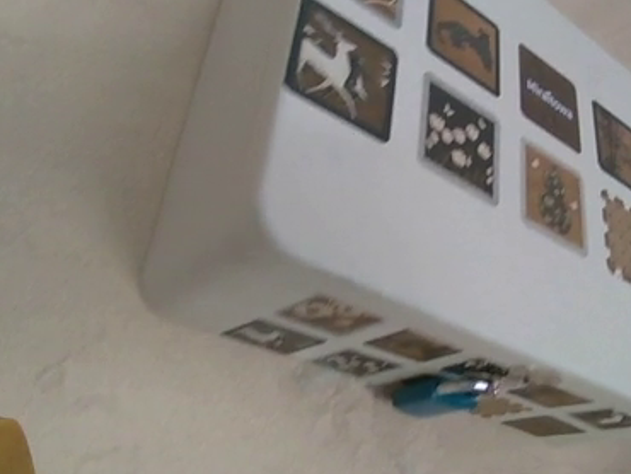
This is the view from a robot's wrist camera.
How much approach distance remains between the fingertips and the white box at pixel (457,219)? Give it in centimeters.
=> Close to 12.1 centimeters.
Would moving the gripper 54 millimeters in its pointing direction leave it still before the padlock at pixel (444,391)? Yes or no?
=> yes
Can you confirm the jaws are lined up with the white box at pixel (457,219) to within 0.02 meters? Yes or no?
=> no
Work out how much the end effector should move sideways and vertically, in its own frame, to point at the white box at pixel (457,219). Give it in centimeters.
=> Move the gripper 3.4 centimeters right and 2.9 centimeters down.
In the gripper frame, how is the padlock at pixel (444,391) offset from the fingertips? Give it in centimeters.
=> Measured from the fingertips in the gripper frame, the padlock at pixel (444,391) lies 3.5 centimeters right, 10.4 centimeters down and 12.4 centimeters forward.
